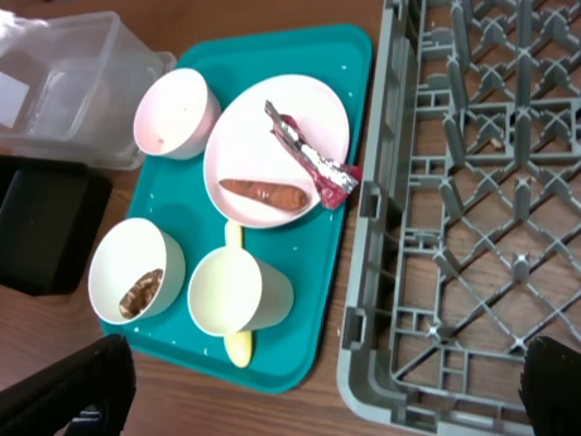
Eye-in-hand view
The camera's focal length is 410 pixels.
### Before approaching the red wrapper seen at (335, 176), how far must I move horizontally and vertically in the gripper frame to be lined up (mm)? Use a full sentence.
The alignment correction needed for the red wrapper seen at (335, 176) in the end effector's frame is 6 mm right and 68 mm down.

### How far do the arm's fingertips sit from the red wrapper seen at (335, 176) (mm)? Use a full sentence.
From the fingertips, the distance to the red wrapper seen at (335, 176) comes to 311 mm.

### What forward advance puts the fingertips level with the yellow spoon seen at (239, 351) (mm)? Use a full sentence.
Along the gripper's pointing direction, the yellow spoon seen at (239, 351) lies ahead of the fingertips by 245 mm.

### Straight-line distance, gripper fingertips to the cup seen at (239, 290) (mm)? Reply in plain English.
Straight-line range from the fingertips to the cup seen at (239, 290): 289 mm.

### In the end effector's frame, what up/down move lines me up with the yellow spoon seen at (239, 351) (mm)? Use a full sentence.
The up/down offset of the yellow spoon seen at (239, 351) from the tool axis, in the tool frame, is 237 mm down.

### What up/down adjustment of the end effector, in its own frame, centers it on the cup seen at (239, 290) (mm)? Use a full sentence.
The up/down move of the end effector in its own frame that lines it up with the cup seen at (239, 290) is 151 mm down.

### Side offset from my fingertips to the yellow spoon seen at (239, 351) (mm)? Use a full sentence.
The side offset from the fingertips to the yellow spoon seen at (239, 351) works out to 91 mm left.

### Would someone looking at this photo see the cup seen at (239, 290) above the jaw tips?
Yes.

